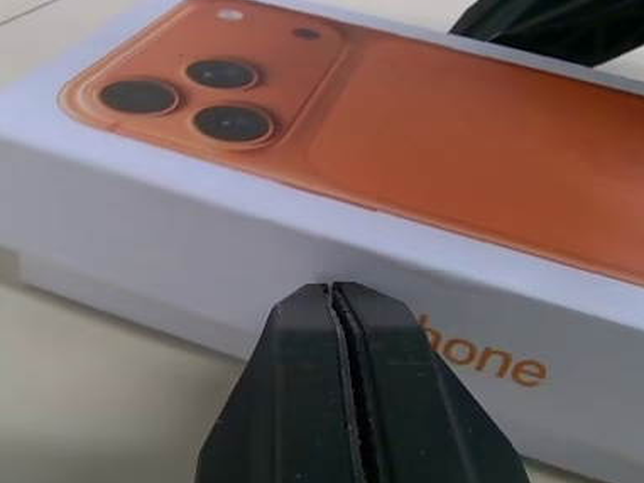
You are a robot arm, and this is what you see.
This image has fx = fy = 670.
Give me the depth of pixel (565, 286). 98 mm
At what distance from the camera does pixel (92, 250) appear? 116 mm
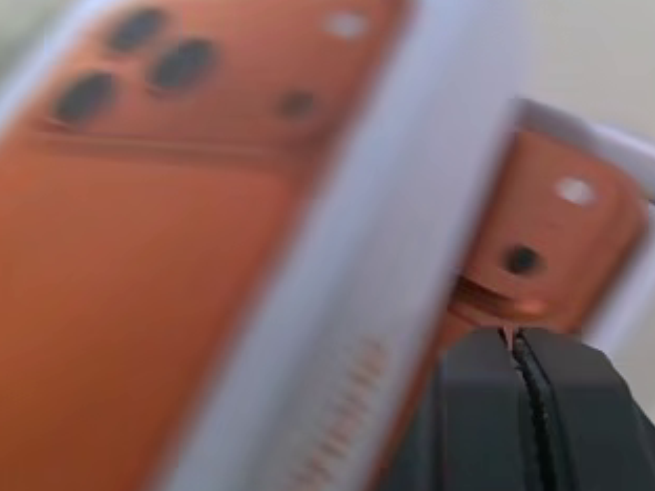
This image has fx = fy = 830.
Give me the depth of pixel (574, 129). 176 mm
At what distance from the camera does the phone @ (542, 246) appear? 149 mm
